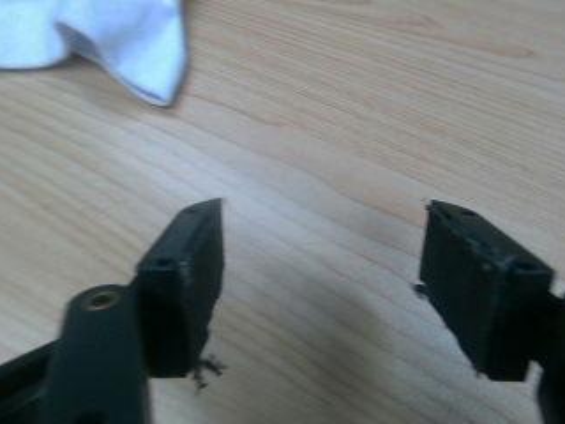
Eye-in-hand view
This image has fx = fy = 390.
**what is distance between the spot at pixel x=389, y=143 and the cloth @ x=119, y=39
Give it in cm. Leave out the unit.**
12

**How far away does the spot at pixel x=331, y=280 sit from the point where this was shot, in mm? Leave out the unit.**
131

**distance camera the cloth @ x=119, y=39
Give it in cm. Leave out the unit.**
15

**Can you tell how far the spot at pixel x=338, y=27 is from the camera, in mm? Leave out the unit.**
190

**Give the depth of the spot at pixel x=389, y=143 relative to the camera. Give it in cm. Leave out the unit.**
16

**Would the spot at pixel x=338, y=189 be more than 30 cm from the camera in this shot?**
nope

